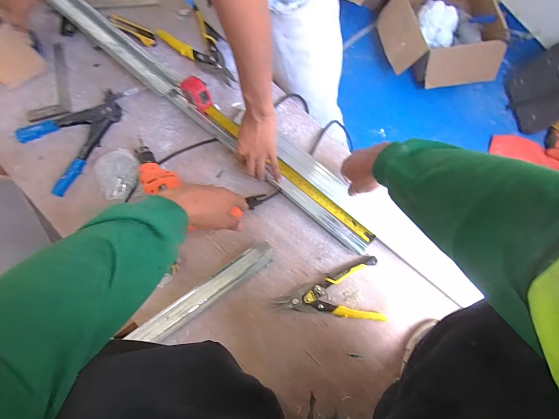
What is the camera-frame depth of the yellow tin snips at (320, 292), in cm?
63.2
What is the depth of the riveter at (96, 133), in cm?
69.5
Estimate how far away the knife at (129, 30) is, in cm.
72.0
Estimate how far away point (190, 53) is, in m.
0.698
